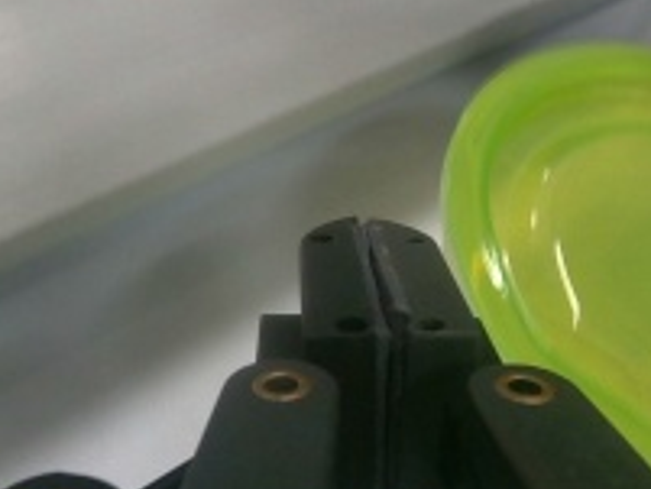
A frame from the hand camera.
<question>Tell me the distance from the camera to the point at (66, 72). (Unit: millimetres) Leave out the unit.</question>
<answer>177</answer>
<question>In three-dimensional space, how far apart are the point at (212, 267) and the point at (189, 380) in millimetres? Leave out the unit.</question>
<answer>31</answer>
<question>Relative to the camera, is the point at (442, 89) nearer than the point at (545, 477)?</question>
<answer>no</answer>
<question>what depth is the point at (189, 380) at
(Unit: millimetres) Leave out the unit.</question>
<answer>151</answer>
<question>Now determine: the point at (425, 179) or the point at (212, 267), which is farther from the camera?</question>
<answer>point at (425, 179)</answer>
